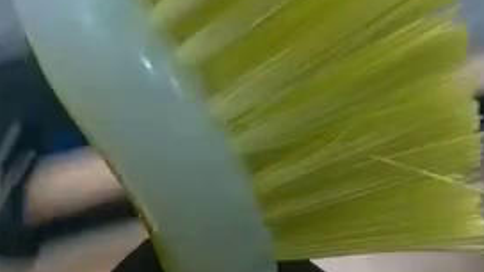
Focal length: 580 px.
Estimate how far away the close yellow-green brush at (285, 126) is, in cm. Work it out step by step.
Actual span ≈ 5.2 cm
Opposite edges: (120, 178), (463, 72)
Apparent span = √((463 - 120)² + (178 - 72)²) = 359 px
Depth = focal length · actual span / apparent span = 580 · 5.2 / 359 = 8.4 cm
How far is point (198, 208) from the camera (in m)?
0.086
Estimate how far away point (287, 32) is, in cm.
8.3
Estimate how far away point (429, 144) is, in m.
0.085
